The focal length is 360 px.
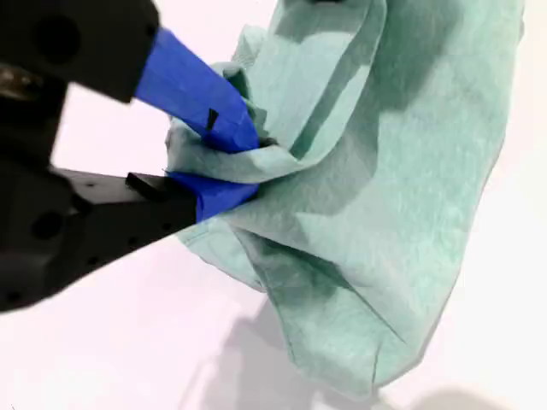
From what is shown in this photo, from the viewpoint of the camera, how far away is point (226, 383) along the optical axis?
0.639ft

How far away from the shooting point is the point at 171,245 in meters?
0.236

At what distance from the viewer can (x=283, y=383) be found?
0.175m

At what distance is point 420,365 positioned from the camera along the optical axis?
14.5 cm

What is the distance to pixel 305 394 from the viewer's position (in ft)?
0.553

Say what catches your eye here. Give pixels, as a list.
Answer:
- table (102, 342)
- t-shirt (402, 196)

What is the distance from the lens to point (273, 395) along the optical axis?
0.178 m

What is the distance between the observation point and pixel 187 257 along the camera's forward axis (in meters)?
0.226
